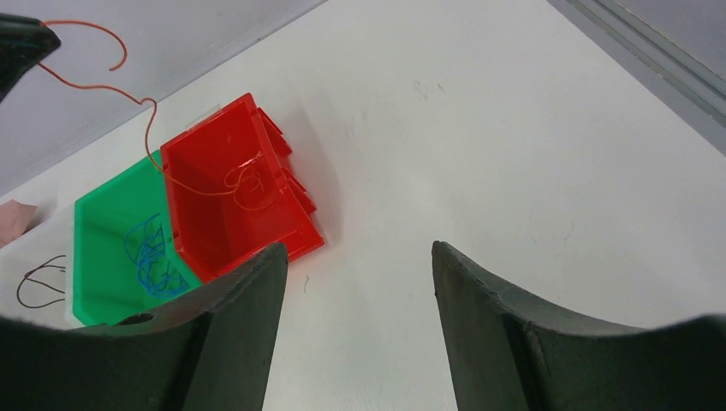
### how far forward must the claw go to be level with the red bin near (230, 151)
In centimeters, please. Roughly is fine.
roughly 25 cm

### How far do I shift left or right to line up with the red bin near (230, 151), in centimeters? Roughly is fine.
15 cm left

